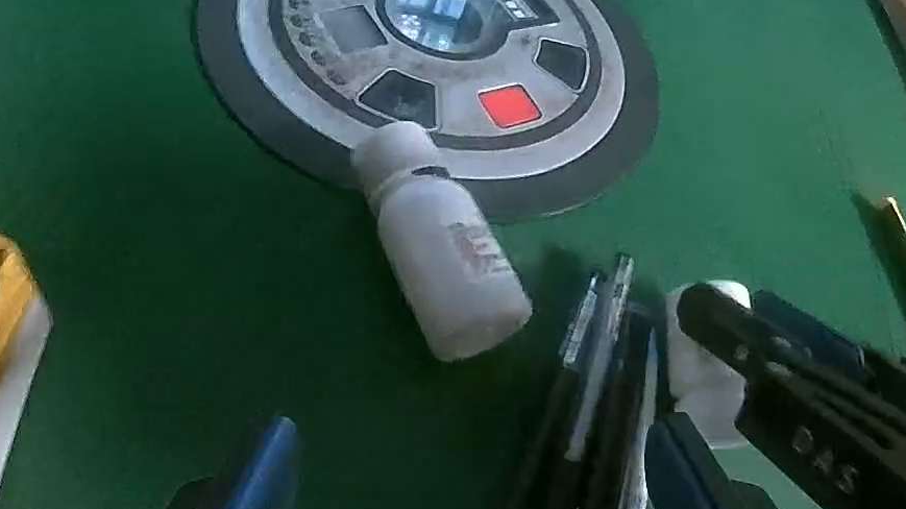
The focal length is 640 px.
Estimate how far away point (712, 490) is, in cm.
8.7
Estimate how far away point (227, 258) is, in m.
0.21
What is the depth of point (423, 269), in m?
0.19
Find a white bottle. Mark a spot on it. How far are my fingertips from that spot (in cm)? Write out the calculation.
Where the fingertips would meet: pixel (470, 416), depth ≈ 13.1 cm
White bottle: pixel (466, 296), depth ≈ 18.8 cm
Forward = object depth − fingertip depth = 18.8 − 13.1 = 5.7 cm
Right of the fingertips ≈ -0.1 cm
Down from the fingertips ≈ -2.1 cm
Total distance = √(forward² + right² + down²) = √(5.7² + (-0.1)² + (-2.1)²) = 6.1 cm
